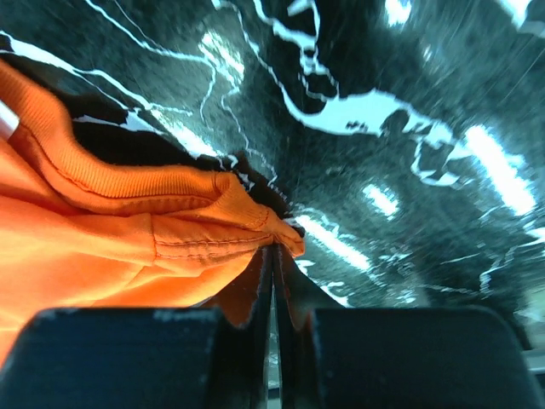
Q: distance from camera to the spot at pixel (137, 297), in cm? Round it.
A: 17 centimetres
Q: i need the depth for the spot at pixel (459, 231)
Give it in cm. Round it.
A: 14 centimetres
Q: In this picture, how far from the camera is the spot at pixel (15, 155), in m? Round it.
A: 0.11 metres
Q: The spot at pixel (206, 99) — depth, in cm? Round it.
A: 10 centimetres
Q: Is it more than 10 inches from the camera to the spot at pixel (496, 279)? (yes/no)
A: No
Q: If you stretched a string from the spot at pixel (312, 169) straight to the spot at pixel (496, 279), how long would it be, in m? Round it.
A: 0.12 metres
